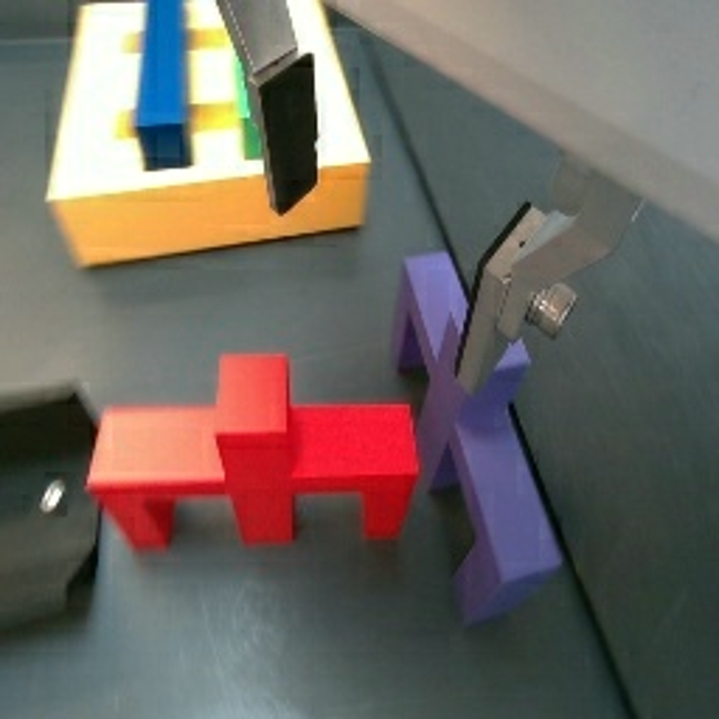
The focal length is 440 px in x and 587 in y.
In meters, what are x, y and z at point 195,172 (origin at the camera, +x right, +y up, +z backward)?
(-0.116, 0.104, -0.325)

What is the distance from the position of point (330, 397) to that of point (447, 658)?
143 millimetres

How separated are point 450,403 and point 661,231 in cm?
16.1

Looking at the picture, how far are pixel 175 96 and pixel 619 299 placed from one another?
1.066ft

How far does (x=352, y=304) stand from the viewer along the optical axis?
0.35 m

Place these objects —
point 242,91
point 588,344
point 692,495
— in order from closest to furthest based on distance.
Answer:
point 692,495, point 588,344, point 242,91

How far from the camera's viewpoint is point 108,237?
0.33m

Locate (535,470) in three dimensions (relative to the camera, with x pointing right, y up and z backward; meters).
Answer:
(0.124, -0.057, -0.295)

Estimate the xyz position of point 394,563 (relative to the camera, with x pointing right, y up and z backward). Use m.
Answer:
(0.026, -0.092, -0.262)

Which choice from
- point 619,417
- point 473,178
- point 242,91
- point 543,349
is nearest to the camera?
point 619,417

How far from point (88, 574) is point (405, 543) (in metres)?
0.18

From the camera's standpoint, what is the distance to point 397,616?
0.25m

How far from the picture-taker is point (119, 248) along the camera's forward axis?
0.34 metres

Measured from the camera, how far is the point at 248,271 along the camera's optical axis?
1.177 feet

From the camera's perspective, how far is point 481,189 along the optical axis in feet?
1.21

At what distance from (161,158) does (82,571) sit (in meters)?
0.22

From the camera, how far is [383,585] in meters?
0.26

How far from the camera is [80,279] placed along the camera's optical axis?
0.34 m

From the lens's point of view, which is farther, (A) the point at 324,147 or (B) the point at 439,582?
(A) the point at 324,147

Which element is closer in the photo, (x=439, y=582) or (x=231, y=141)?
(x=439, y=582)

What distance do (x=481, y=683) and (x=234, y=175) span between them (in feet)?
0.98

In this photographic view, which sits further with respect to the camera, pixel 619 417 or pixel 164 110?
pixel 164 110

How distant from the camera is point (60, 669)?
0.731 feet
